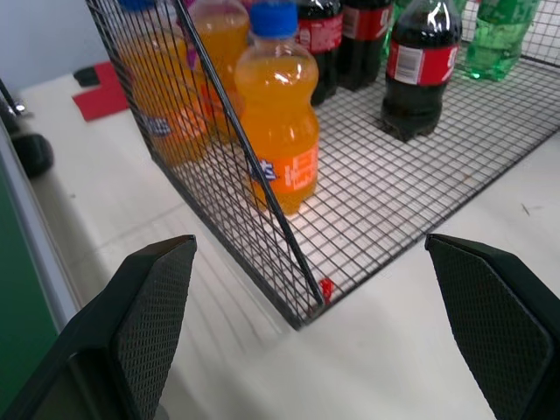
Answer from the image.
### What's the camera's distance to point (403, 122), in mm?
about 334mm

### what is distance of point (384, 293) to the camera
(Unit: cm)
about 24cm

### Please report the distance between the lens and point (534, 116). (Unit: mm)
about 367mm

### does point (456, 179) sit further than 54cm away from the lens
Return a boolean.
false

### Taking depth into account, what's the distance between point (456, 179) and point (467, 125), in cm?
about 9cm

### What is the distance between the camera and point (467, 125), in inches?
about 14in

